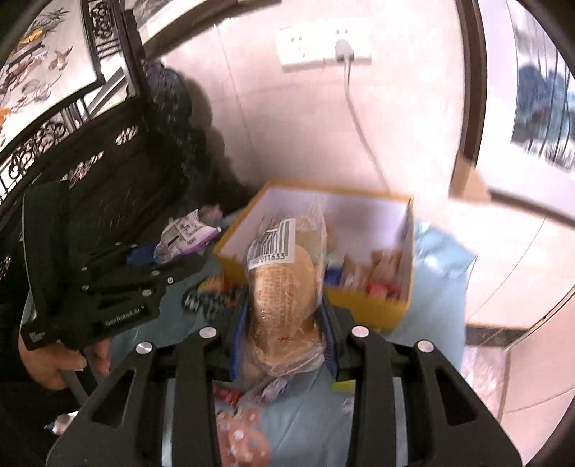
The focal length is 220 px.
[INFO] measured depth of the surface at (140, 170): 18.0 inches
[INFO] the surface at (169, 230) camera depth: 7.3 inches
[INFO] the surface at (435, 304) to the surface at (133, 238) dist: 27.4 inches
